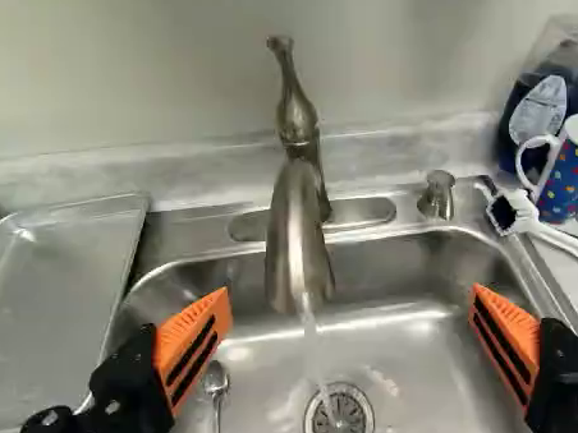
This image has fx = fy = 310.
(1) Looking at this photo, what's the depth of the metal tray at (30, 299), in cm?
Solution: 46.7 cm
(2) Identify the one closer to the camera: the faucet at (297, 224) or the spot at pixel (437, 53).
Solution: the faucet at (297, 224)
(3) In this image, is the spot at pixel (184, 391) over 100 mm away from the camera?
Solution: yes
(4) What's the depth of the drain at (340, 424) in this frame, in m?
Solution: 0.479 m
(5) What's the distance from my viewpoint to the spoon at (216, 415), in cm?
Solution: 51.6 cm
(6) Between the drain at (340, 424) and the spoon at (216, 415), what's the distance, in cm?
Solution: 20.2 cm
